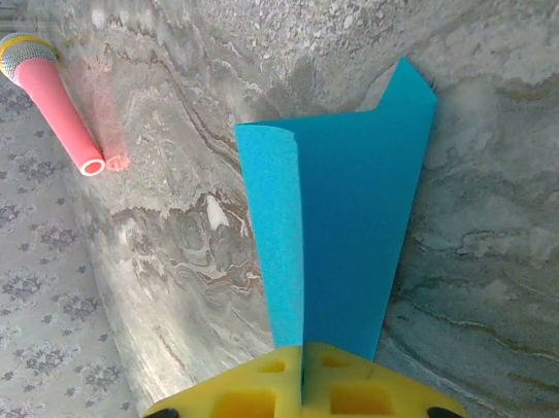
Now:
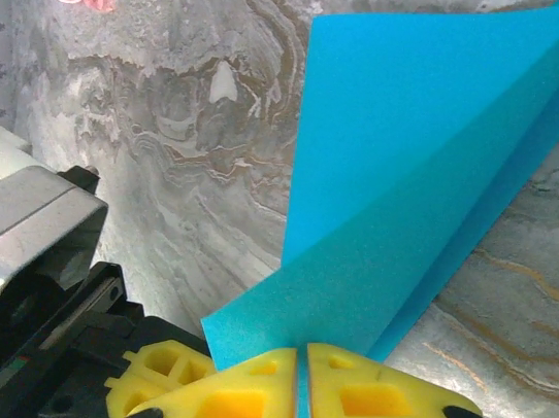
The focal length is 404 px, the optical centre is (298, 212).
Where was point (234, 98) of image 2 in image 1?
[227, 223]
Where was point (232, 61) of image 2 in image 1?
[214, 194]
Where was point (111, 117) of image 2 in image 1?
[154, 256]
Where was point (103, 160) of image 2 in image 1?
[161, 292]
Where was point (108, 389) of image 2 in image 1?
out of view
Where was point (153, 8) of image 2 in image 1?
[150, 163]
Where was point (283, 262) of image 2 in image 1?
hidden
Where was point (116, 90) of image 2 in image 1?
[149, 233]
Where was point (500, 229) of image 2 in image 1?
[448, 294]
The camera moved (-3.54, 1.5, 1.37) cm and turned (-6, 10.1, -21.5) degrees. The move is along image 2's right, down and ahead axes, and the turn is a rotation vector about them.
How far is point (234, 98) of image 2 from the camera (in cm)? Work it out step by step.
Match in image 1: (227, 223)
Lens distortion: small
Corrected for the turn = (227, 223) rotated by (6, -10.1, 21.5) degrees = (160, 139)
Disparity in x = 160 - 234 = -74 px
Pixels from centre = 160 - 298 = -138 px
Depth = (focal length × move right - pixels from centre × move ahead) / disparity = (404 × (-3.54) - (-138) × 1.37) / (-74) = (-1430.16 - (-189.06)) / (-74) = -1241.1 / (-74) = 16.8 cm
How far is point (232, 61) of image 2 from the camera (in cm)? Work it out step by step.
Match in image 1: (214, 194)
Lens distortion: small
Corrected for the turn = (214, 194) rotated by (6, -10.1, 21.5) degrees = (158, 105)
Disparity in x = 158 - 232 = -74 px
Pixels from centre = 158 - 298 = -140 px
Depth = (focal length × move right - pixels from centre × move ahead) / disparity = (404 × (-3.54) - (-140) × 1.37) / (-74) = (-1430.16 - (-191.8)) / (-74) = -1238.36 / (-74) = 16.7 cm
